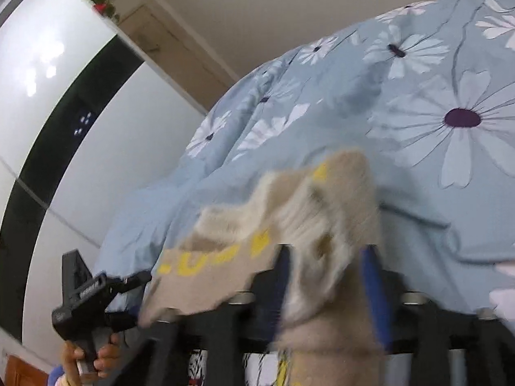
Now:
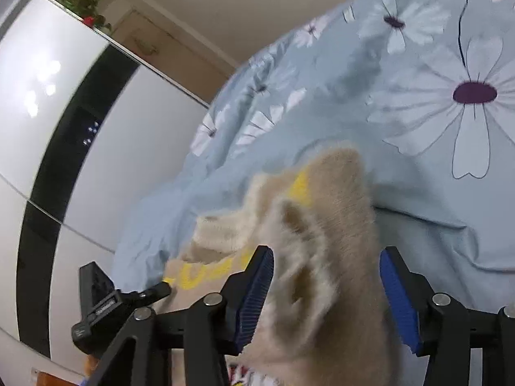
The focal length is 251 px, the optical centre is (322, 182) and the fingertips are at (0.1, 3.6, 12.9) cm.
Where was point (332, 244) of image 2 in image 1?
[349, 219]
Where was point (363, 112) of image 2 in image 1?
[364, 127]
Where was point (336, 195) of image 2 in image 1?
[350, 184]
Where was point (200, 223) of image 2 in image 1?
[204, 215]
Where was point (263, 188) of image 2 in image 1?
[274, 182]
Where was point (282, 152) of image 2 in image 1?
[290, 155]
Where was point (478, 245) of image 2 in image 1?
[460, 241]
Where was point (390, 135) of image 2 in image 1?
[386, 149]
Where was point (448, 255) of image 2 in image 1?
[434, 248]
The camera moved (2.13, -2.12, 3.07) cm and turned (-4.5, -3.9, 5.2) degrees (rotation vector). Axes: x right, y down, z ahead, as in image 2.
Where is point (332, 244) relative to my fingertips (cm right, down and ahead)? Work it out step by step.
In image 1: (349, 219)
Lens distortion: small
With the camera's turn undone = (349, 219) rotated by (4.5, 3.9, -5.2) degrees = (369, 196)
Disparity in y = 196 - 244 = -48 px
Pixels from centre = 196 - 182 = 14 px
Depth = (focal length * move down - pixels from centre * move ahead) / disparity = (251 * (-2.12) - 14 * 3.07) / (-48) = (-532.12 - 42.98) / (-48) = -575.1 / (-48) = 12.0 cm
Right of the camera = (x - centre x) * depth / focal length = (332 - 322) * 12.0 / 251 = 0.5 cm
Down from the camera = (y - centre y) * depth / focal length = (244 - 182) * 12.0 / 251 = 3.0 cm
Offset = (right, down, depth) - fingertips = (0.5, 3.0, 12.0) - (0.1, 3.6, 12.9) = (0.4, -0.6, -0.9) cm
Is that point where the fingertips would close? yes
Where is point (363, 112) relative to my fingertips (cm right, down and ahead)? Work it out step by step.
In image 1: (364, 127)
Lens distortion: too large to triangulate
Depth by eye ≈ 28.9 cm
Right of the camera ≈ 5.0 cm
Down from the camera ≈ -8.3 cm
Offset = (right, down, depth) - fingertips = (5.0, -8.3, 28.9) - (0.1, 3.6, 12.9) = (4.9, -11.9, 16.0) cm
Is that point where the fingertips would close? no
